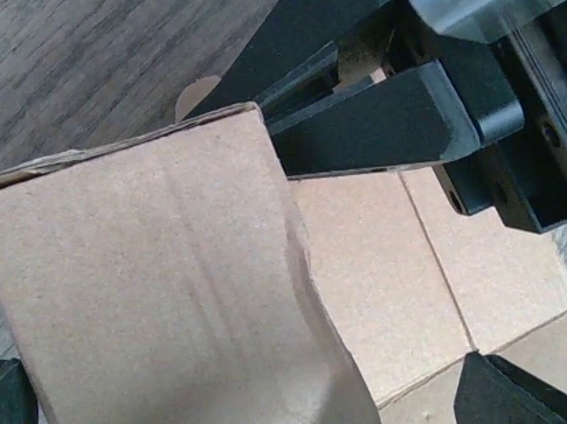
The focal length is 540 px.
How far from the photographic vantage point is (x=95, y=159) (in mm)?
96

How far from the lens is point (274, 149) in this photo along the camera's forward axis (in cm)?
12.0

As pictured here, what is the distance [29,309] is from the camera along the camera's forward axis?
86 millimetres

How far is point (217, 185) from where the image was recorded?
10.4 centimetres

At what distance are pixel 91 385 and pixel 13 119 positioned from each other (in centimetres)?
14.0

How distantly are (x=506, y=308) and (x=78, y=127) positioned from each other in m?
0.208

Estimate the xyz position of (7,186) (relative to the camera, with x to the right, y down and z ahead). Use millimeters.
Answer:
(-48, -4, 89)

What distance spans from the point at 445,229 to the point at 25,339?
0.203 m

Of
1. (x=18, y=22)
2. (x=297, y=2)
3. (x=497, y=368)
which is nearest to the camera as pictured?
(x=497, y=368)

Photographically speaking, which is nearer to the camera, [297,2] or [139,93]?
[297,2]

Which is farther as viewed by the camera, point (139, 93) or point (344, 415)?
point (139, 93)

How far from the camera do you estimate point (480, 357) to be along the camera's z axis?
9.2 centimetres

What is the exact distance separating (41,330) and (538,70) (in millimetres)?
103

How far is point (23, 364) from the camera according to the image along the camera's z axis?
0.085m

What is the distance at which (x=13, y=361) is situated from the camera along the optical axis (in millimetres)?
87

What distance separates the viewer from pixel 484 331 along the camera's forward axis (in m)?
0.257

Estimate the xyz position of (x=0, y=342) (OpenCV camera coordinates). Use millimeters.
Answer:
(-104, 48, 191)
